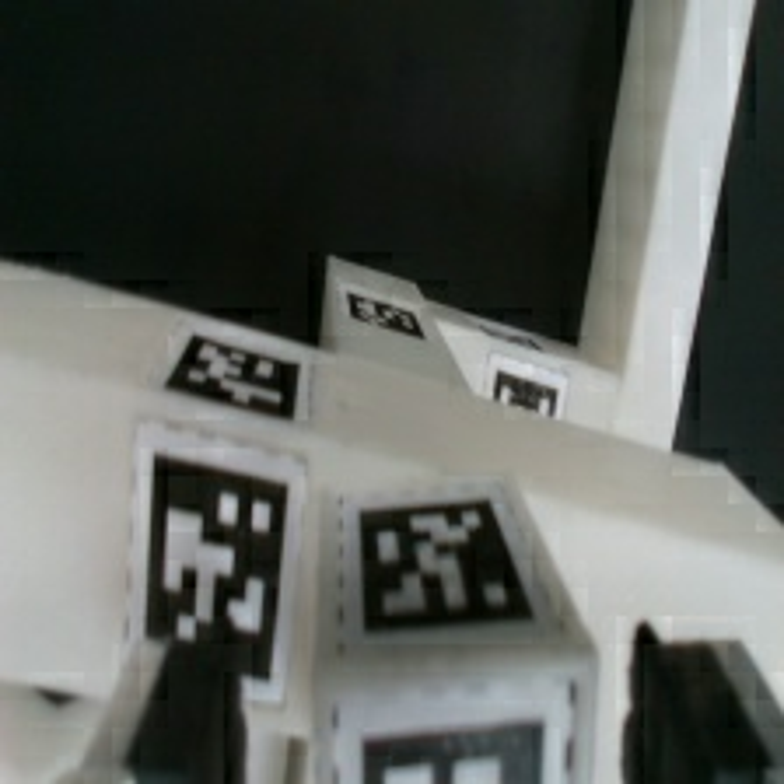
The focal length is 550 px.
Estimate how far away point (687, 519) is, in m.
0.107
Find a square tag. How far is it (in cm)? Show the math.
Location: (215, 526)
Opposite edges: (134, 556), (291, 571)
Size in pixels = √((291 − 134)² + (571 − 556)²) = 158 px
Real size ≈ 2.5 cm
Depth = focal length × real size / size in pixels = 550 × 2.5 / 158 = 8.7 cm
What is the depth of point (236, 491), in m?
0.092
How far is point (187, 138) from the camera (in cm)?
17.4
